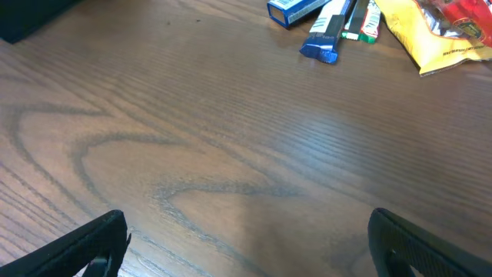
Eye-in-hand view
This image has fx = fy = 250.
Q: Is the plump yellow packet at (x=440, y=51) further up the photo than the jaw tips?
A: yes
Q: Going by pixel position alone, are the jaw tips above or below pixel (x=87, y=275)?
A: above
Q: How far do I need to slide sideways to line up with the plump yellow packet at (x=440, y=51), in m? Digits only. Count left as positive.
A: -0.179
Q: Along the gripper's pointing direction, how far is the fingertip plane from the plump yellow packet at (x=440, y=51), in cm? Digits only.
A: 16.8
